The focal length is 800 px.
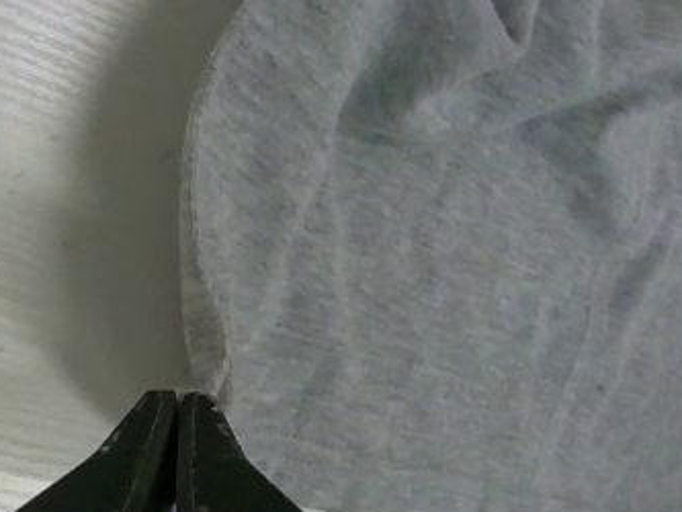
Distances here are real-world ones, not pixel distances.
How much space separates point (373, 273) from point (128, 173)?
8.2cm

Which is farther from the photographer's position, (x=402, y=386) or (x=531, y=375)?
(x=531, y=375)

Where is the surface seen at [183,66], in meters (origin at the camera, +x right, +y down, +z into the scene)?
(-0.038, -0.045, 0.190)

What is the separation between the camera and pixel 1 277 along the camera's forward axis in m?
0.168

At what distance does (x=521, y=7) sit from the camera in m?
0.220

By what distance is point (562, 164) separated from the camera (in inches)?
10.65

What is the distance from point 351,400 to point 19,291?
10.5 centimetres

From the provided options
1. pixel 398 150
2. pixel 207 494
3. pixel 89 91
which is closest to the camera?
pixel 207 494

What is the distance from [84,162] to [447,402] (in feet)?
0.468

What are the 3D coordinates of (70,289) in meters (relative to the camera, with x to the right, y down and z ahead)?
(-0.063, 0.008, 0.179)

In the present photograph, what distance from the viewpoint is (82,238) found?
0.179m

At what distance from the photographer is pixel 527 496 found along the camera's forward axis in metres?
0.295

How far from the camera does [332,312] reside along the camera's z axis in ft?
0.742

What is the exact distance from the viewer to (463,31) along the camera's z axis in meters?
0.210

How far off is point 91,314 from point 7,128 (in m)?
0.047

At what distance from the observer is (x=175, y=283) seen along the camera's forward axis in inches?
7.70

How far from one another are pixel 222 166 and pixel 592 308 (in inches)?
6.55

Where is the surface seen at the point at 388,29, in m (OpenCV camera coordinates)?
(0.011, -0.055, 0.207)

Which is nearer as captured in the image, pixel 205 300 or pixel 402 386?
pixel 205 300

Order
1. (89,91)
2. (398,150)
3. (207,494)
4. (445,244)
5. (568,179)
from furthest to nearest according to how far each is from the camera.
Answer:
1. (568,179)
2. (445,244)
3. (398,150)
4. (89,91)
5. (207,494)

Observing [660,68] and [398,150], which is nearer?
[398,150]

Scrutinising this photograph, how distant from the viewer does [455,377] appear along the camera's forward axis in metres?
0.263

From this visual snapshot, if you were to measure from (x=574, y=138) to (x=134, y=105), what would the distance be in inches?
5.69
